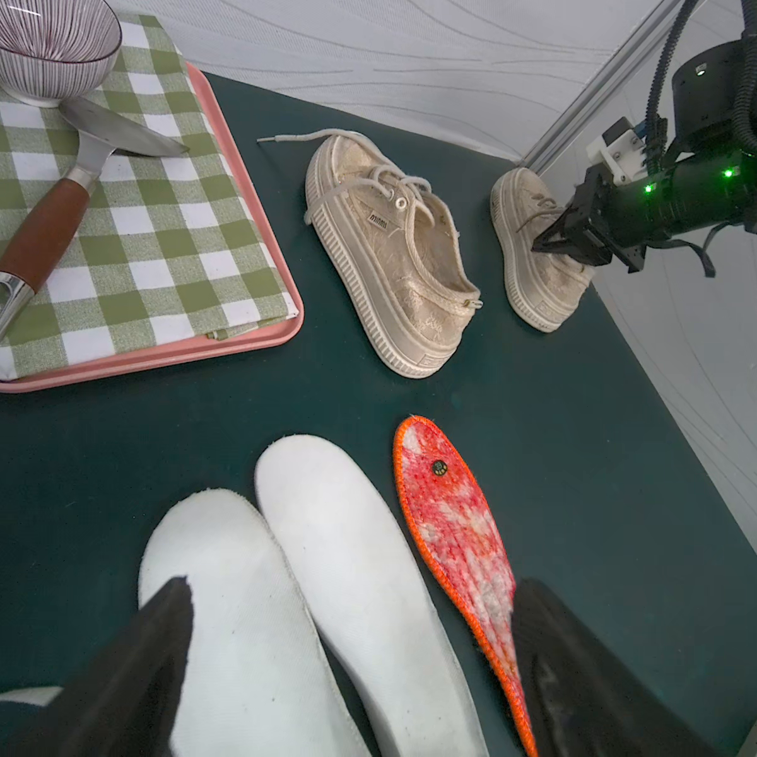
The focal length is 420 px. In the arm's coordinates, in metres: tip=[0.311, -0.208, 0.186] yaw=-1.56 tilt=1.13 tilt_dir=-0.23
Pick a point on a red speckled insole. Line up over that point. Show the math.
Red speckled insole: at (446, 511)
Spot straight below the gripper: (217, 649)
Error right in the image ≈ 0.152 m
Error up in the image ≈ 0.085 m
Image right, in the arm's axes = (cos(yaw), sin(yaw)) = (cos(-1.56), sin(-1.56)) = (0.011, -1.000)
Image up, in the arm's axes = (-sin(yaw), cos(yaw)) = (1.000, 0.011)
Move = error right * image right + error up * image up = 0.152 * (0.011, -1.000) + 0.085 * (1.000, 0.011) = (0.087, -0.151) m
Goal = tip + move = (0.311, -0.208) + (0.087, -0.151) = (0.398, -0.359) m
Length of the move = sqrt(0.087^2 + (-0.151)^2) = 0.174 m
Already lined up (within 0.02 m)? 0.174 >= 0.02, so no
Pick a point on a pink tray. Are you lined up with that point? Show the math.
Pink tray: at (199, 348)
Spot straight below the gripper: (217, 649)
Error right in the image ≈ -0.041 m
Error up in the image ≈ 0.160 m
Image right, in the arm's axes = (cos(yaw), sin(yaw)) = (cos(-1.56), sin(-1.56)) = (0.011, -1.000)
Image up, in the arm's axes = (-sin(yaw), cos(yaw)) = (1.000, 0.011)
Move = error right * image right + error up * image up = -0.041 * (0.011, -1.000) + 0.160 * (1.000, 0.011) = (0.160, 0.043) m
Goal = tip + move = (0.311, -0.208) + (0.160, 0.043) = (0.471, -0.165) m
Length of the move = sqrt(0.160^2 + 0.043^2) = 0.166 m
Lined up (within 0.02 m)? 0.166 >= 0.02, so no
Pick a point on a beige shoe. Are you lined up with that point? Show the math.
Beige shoe: at (375, 211)
Spot straight below the gripper: (217, 649)
Error right in the image ≈ 0.064 m
Error up in the image ≈ 0.289 m
Image right, in the arm's axes = (cos(yaw), sin(yaw)) = (cos(-1.56), sin(-1.56)) = (0.011, -1.000)
Image up, in the arm's axes = (-sin(yaw), cos(yaw)) = (1.000, 0.011)
Move = error right * image right + error up * image up = 0.064 * (0.011, -1.000) + 0.289 * (1.000, 0.011) = (0.290, -0.061) m
Goal = tip + move = (0.311, -0.208) + (0.290, -0.061) = (0.601, -0.269) m
Length of the move = sqrt(0.290^2 + (-0.061)^2) = 0.296 m
Lined up (within 0.02 m)? 0.296 >= 0.02, so no
